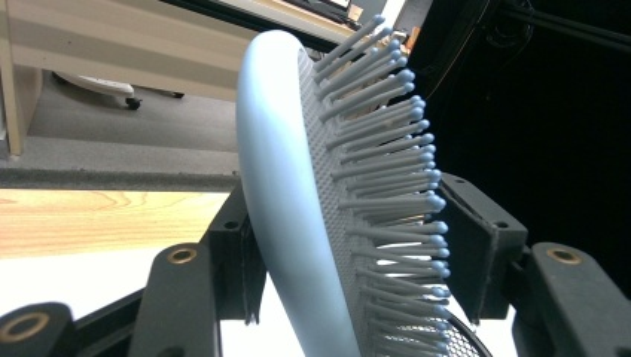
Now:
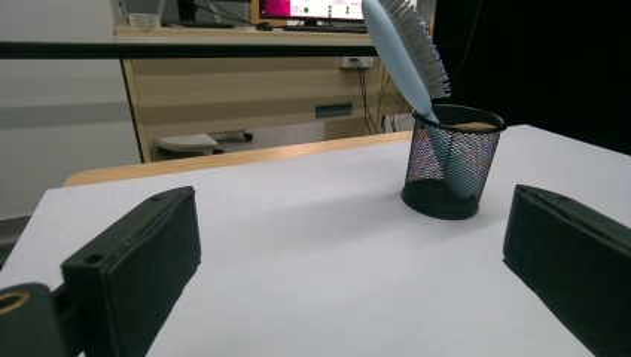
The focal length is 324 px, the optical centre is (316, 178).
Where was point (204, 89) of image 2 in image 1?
[117, 24]
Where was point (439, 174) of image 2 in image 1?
out of view
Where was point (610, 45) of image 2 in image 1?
[574, 129]
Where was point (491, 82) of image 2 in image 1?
[452, 122]
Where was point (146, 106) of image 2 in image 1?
[18, 17]
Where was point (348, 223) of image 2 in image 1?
out of view
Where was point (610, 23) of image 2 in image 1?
[582, 107]
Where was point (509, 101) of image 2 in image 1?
[463, 148]
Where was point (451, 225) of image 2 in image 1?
out of view
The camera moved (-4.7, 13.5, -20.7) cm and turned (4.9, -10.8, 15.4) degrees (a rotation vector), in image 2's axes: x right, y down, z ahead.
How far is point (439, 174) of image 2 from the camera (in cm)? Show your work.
Match in image 1: out of view, so can't triangulate
Depth by eye ≈ 31.4 cm
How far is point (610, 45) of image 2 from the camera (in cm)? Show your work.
Match in image 1: (574, 129)
Lens distortion: small
Without the rotation = (574, 129) rotated by (-4.9, 10.8, -15.4) degrees = (661, 64)
Parallax in x = 661 − 610 = 51 px
Pixels from centre = 661 − 316 = 345 px
Depth = (focal length × move right − pixels from centre × move ahead) / parallax = (324 × (-4.7) − 345 × (-20.7)) / 51 = (-1522.8 − (-7141.5)) / 51 = 5618.7 / 51 = 110.2 cm
